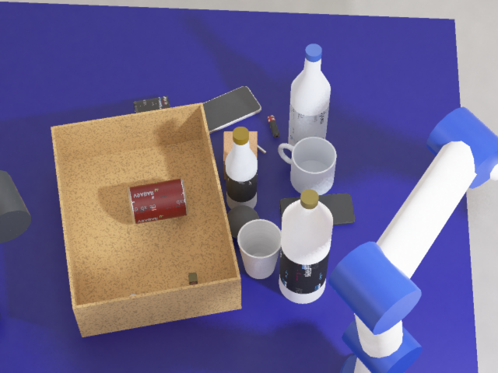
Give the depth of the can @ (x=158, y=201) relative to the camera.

2.03 m

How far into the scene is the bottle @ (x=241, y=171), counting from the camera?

1.98 m

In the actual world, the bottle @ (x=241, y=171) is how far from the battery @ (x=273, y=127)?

0.24 m

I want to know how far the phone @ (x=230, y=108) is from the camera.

2.23 m

